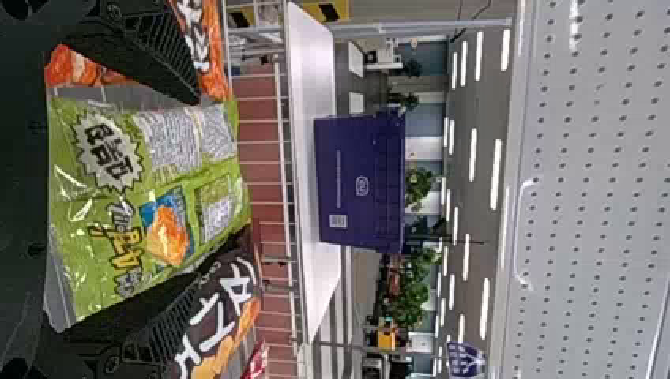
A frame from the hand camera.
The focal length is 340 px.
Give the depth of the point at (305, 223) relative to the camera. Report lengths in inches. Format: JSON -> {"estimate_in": 47.4}
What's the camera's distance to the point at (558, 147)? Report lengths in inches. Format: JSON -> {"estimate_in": 14.5}
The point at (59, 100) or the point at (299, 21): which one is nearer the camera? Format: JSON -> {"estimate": "point at (59, 100)"}
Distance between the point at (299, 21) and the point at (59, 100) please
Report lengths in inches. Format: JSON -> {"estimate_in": 40.2}
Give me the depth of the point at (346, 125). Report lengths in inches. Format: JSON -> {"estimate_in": 48.7}
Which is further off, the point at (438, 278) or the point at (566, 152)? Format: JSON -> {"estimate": "point at (438, 278)"}
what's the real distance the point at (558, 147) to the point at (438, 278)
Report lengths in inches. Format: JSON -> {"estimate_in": 396.1}
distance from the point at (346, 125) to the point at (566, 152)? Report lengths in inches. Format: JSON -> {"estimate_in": 35.9}
